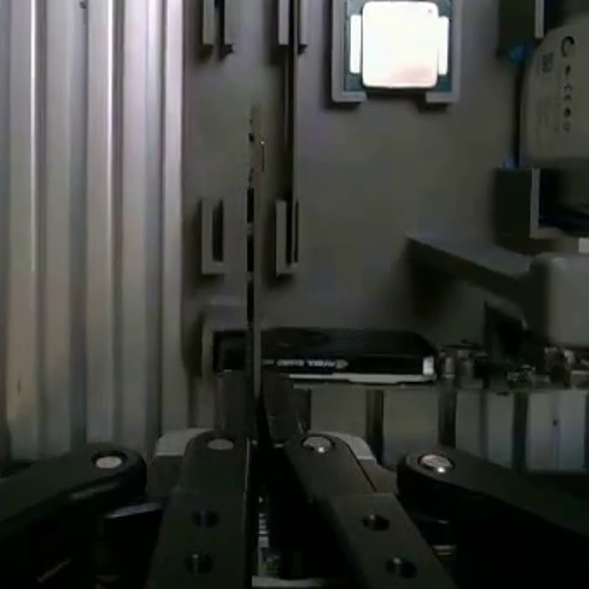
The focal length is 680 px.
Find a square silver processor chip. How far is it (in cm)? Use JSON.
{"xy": [401, 42], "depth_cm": 33.3}
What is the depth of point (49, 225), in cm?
35.5
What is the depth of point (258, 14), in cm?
34.6
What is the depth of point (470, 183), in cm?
35.1
